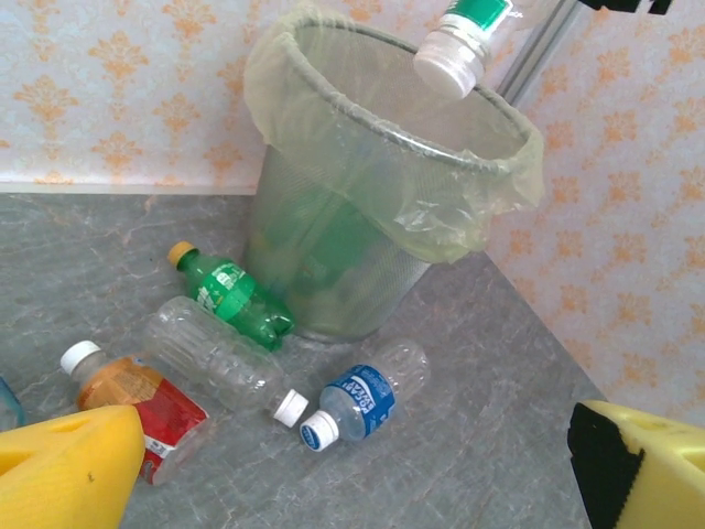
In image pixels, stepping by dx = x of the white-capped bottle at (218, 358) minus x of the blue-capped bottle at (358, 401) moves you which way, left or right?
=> left
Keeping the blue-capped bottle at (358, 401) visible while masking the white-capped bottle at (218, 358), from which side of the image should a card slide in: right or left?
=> left
